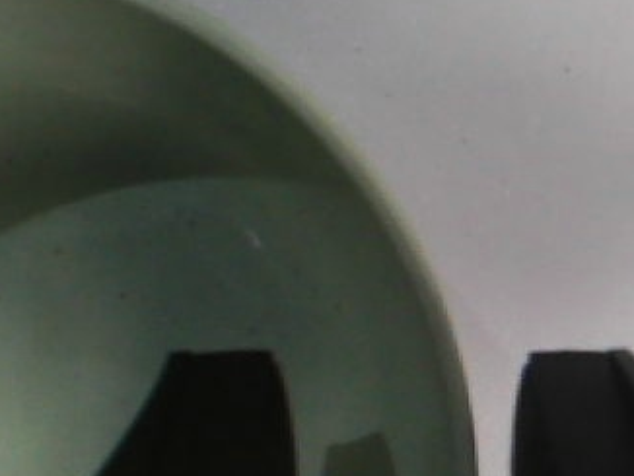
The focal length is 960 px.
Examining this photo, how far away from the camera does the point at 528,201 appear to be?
6.93 inches

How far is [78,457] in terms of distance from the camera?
0.609 feet

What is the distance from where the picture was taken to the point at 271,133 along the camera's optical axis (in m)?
0.176

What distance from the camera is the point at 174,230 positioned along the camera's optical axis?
0.180 metres

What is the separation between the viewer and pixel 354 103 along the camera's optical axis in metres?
0.178

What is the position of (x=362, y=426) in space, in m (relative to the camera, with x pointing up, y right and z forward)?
(-0.033, 0.008, 0.174)

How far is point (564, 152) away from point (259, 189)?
0.187 feet

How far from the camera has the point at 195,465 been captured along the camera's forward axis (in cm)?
9.6

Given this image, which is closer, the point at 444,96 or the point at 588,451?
the point at 588,451

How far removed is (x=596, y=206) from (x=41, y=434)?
11.1 cm

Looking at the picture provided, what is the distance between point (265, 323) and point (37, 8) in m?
0.068

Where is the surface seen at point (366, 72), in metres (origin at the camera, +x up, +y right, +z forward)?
(0.031, 0.009, 0.177)

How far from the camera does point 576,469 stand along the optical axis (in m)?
0.095

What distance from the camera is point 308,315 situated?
0.583 feet

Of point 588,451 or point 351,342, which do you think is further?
point 351,342

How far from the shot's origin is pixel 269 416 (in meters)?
0.104

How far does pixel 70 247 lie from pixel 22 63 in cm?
3.8

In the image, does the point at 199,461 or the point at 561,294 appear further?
the point at 561,294

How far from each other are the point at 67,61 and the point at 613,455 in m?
0.109

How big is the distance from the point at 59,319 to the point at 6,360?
1.2cm

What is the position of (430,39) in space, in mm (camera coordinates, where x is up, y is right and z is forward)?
(37, 21, 175)
